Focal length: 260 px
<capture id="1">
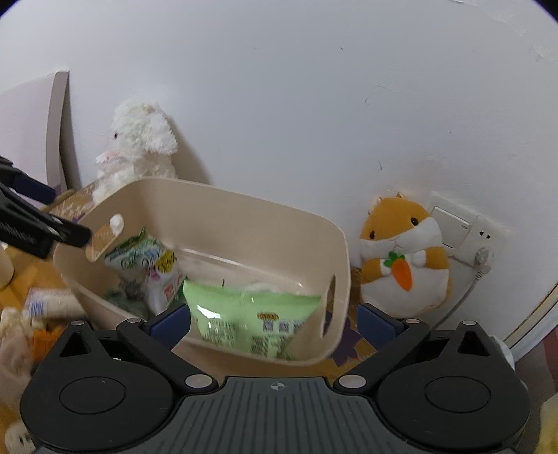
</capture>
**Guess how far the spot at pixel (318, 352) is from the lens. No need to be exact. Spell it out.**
Eight inches.

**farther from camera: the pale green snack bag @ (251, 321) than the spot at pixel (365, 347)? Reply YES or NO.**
NO.

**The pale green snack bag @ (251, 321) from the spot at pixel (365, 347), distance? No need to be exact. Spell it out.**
Seven inches.

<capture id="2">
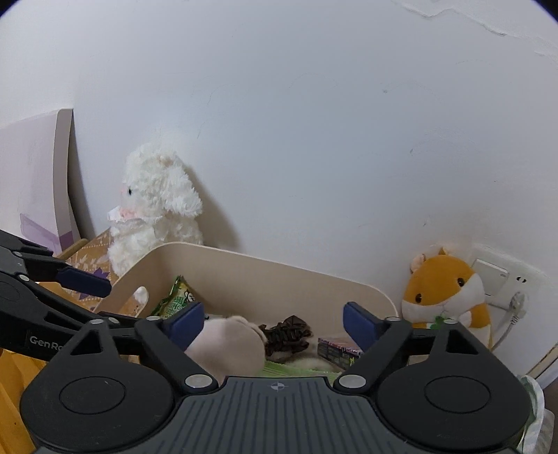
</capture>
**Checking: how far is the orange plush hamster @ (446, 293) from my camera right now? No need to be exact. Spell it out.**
Ten inches.

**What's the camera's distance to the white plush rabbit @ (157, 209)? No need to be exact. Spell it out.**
Twelve inches.

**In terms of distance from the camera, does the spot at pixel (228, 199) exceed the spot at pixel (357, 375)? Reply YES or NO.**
YES.

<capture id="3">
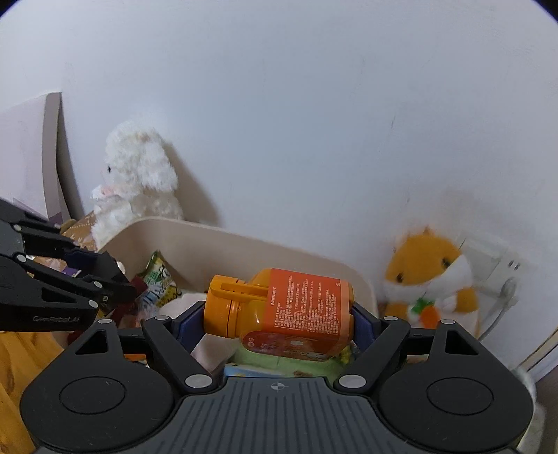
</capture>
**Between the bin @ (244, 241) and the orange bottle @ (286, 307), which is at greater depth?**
The bin.

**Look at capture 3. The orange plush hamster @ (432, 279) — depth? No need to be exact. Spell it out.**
Ten inches.

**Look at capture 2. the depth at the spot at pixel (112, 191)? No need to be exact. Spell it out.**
Eighteen inches.

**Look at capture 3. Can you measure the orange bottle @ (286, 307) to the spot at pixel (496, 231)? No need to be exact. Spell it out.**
Thirteen inches.

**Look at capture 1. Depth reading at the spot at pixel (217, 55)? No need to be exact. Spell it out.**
Twelve inches.

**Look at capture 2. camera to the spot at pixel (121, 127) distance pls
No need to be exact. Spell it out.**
Fifteen inches.

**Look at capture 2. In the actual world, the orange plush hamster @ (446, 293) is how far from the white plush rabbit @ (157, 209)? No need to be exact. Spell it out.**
Fifteen inches.

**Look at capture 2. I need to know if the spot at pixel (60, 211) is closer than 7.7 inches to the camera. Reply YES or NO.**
NO.

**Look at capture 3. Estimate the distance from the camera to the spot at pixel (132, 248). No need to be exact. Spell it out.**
Twelve inches.

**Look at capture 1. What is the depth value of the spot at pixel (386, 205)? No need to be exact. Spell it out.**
Thirteen inches.

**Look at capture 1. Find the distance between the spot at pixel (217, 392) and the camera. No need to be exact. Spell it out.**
Two inches.

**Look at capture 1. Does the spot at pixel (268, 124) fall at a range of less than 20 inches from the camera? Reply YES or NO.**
YES.

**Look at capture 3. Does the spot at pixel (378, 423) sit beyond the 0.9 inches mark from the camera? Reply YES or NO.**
YES.

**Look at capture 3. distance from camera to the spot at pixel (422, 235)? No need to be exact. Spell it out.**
Eleven inches.

